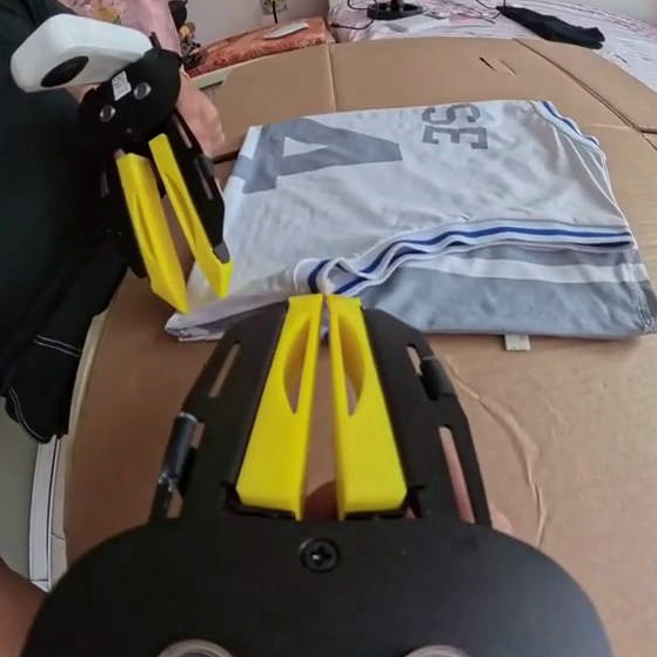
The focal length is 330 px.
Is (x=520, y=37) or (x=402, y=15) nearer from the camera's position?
(x=520, y=37)

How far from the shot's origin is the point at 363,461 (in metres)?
0.069

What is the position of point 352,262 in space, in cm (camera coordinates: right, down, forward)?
(2.3, -6.2, 30.5)

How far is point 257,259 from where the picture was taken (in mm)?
371

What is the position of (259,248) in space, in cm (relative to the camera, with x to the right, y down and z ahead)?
(-8.2, -9.5, 37.8)

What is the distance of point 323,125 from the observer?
49.5 cm

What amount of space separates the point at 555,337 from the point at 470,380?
0.097 m

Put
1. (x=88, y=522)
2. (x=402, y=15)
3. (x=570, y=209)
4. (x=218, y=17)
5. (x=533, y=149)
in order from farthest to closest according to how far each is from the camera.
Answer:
(x=218, y=17)
(x=402, y=15)
(x=533, y=149)
(x=570, y=209)
(x=88, y=522)

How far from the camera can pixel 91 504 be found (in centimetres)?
26.5

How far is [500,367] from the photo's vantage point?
27.1 centimetres

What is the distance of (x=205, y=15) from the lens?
1.271m

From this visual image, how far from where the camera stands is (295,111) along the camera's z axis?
0.564 m

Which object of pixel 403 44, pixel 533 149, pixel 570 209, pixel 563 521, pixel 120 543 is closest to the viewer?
pixel 120 543

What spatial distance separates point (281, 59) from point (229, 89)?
229 mm

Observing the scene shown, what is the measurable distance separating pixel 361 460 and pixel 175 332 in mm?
320

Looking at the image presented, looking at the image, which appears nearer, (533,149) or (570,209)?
(570,209)

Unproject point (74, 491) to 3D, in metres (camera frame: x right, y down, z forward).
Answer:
(-0.278, 0.188, 0.274)

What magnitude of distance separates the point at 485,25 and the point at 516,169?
1.077 meters

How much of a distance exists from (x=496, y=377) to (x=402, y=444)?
23.5cm

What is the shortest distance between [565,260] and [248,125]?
1.963 ft

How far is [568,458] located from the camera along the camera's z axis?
0.725 feet

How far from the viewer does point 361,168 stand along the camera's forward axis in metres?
0.418

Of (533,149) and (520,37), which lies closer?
(533,149)
